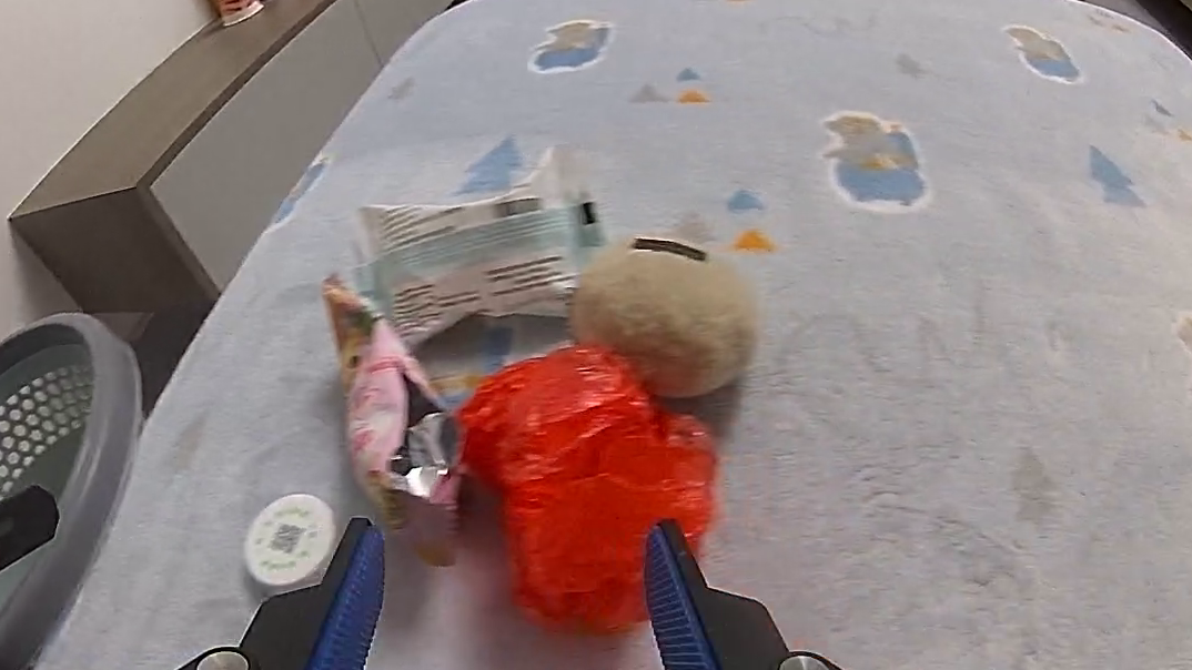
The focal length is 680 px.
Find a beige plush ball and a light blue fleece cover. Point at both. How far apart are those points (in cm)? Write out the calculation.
Beige plush ball: pixel (672, 322), depth: about 19.8 cm
Light blue fleece cover: pixel (955, 250), depth: about 25.2 cm
Difference in the image plane: about 15.4 cm
Depth difference = 25.2 - 19.8 = 5.4 cm
Distance = sqrt(difference in the image plane^2 + depth difference^2) = sqrt(15.4^2 + 5.4^2) = 16.3 cm
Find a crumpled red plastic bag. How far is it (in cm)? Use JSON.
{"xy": [588, 494], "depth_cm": 14.2}
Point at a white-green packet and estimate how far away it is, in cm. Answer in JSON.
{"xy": [477, 261], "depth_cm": 26.5}
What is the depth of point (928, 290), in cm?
24.3
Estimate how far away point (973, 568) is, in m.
0.174
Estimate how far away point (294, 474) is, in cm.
26.6
